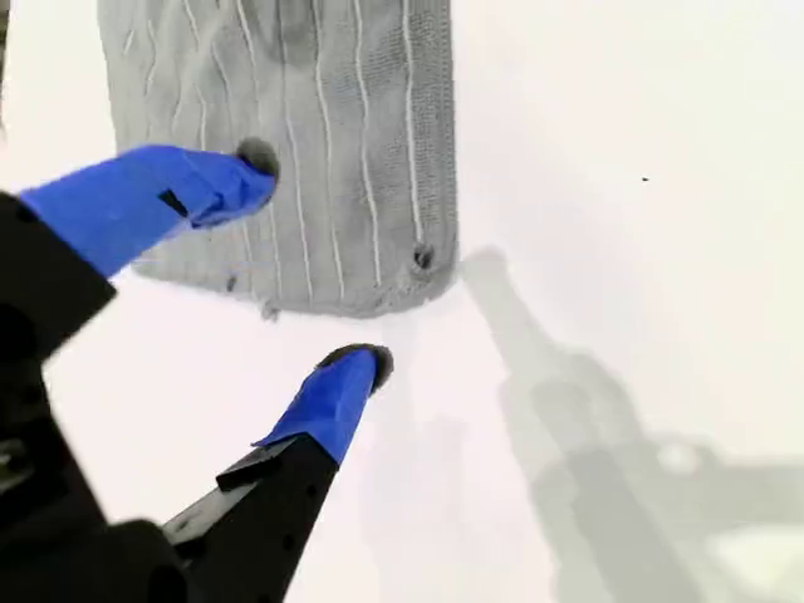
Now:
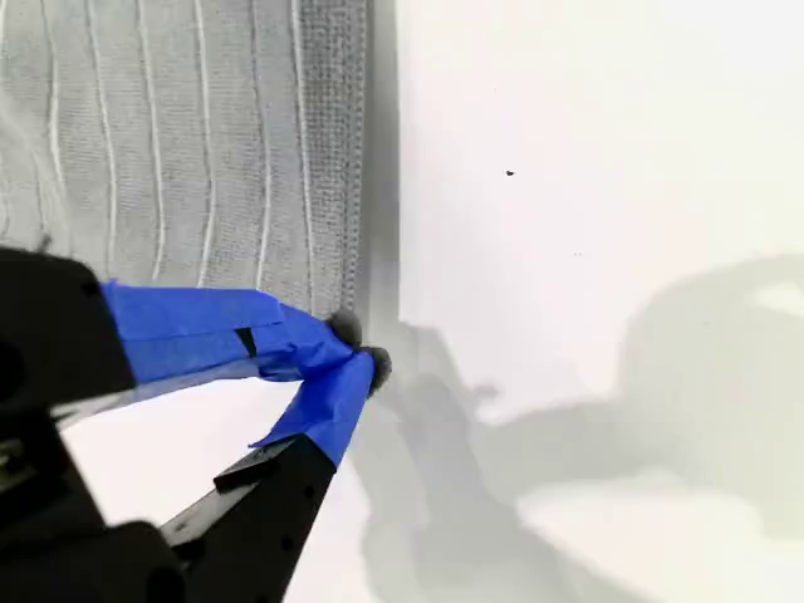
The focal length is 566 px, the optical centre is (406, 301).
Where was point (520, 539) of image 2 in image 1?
[712, 569]
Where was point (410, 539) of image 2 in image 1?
[594, 566]
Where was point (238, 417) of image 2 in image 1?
[428, 442]
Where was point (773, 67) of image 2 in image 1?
out of view
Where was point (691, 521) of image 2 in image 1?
out of view
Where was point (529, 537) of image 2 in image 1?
[722, 566]
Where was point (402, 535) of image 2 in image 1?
[586, 562]
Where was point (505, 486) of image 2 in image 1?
[694, 513]
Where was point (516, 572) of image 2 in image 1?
out of view
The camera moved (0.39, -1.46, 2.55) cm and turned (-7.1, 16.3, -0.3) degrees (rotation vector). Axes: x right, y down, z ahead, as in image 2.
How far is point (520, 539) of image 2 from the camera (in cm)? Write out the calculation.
Match in image 1: (712, 569)
Lens distortion: small
Without the rotation = (712, 569) rotated by (7.1, -16.3, 0.3) degrees = (517, 467)
Disparity in y = 467 − 539 = -72 px
Pixels from centre = 467 − 301 = 166 px
Depth = (focal length × move down − pixels from centre × move ahead) ÷ disparity = (566 × (-1.46) − 166 × 2.55) ÷ (-72) = (-826.36 − 423.3) ÷ (-72) = -1249.66 ÷ (-72) = 17.4 cm
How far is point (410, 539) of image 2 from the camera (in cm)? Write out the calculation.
Match in image 1: (594, 566)
Lens distortion: small
Without the rotation = (594, 566) rotated by (7.1, -16.3, 0.3) degrees = (421, 475)
Disparity in y = 475 − 539 = -64 px
Pixels from centre = 475 − 301 = 174 px
Depth = (focal length × move down − pixels from centre × move ahead) ÷ disparity = (566 × (-1.46) − 174 × 2.55) ÷ (-64) = (-826.36 − 443.7) ÷ (-64) = -1270.06 ÷ (-64) = 19.8 cm
